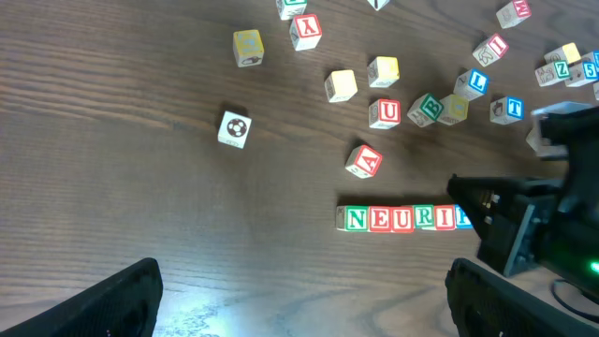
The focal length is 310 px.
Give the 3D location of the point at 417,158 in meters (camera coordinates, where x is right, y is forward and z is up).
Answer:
(0.162, 0.425, 0.015)

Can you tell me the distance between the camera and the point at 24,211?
0.304 metres

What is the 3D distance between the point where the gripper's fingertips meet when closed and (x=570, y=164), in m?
0.225

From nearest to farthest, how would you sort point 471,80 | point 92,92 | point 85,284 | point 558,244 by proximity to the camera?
point 558,244
point 85,284
point 92,92
point 471,80

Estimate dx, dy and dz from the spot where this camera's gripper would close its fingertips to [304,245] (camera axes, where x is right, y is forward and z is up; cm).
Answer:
(0.4, 27.4, -5.9)

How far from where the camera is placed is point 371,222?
0.362 meters

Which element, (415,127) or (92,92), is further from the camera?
(415,127)

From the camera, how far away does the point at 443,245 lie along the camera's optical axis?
1.362 feet

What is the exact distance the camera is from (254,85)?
1.254 feet

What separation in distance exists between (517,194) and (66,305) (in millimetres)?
258

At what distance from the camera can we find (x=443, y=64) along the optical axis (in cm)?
46.0

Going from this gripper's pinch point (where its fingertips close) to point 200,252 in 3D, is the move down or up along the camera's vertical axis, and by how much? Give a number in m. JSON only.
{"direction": "down", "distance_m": 0.059}

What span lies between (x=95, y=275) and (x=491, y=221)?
14.80 inches

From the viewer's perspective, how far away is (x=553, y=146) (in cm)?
21.8

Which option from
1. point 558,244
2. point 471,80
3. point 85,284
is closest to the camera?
point 558,244

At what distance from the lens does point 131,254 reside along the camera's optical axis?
1.056 feet

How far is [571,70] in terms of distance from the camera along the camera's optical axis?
503 millimetres

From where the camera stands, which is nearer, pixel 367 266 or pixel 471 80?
pixel 367 266

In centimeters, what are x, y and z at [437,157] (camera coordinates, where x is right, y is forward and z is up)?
(19.4, 43.3, 1.7)

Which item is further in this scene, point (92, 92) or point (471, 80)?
point (471, 80)

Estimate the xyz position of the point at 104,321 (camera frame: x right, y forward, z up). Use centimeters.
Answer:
(-4.8, 7.3, -3.7)

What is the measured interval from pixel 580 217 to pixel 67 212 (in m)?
0.451

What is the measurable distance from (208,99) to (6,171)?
8.45 inches

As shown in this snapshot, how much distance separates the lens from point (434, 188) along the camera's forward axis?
0.425m

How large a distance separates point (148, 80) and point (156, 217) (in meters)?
0.158

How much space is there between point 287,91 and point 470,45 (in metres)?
0.314

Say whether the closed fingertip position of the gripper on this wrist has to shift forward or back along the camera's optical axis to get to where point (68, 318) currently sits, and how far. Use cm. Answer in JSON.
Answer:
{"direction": "back", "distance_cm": 3.2}
